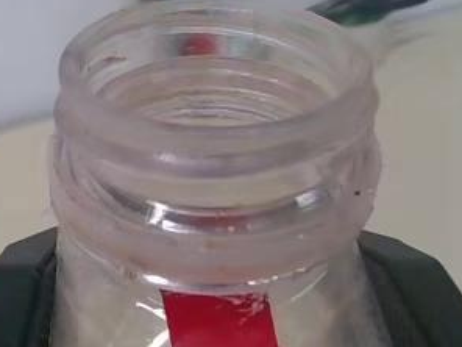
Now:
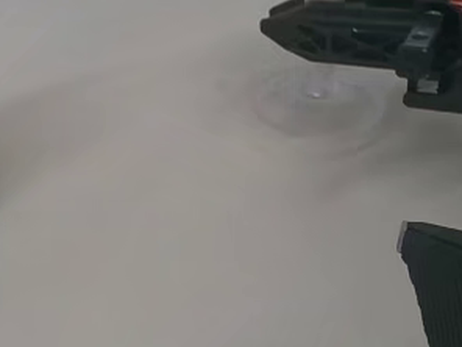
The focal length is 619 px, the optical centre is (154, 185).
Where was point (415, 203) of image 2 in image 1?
out of view
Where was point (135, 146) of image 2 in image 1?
out of view
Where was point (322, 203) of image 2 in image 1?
out of view
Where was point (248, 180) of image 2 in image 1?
out of view
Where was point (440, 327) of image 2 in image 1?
on the gripper
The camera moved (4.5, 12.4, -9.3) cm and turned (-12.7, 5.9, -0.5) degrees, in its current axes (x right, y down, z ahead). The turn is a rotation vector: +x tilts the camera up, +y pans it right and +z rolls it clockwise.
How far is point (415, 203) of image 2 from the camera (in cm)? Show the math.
Match in image 1: out of view, so can't triangulate
Depth ≈ 28.9 cm
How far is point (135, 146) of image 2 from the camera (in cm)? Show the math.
Match in image 1: out of view, so can't triangulate
Depth ≈ 32.8 cm
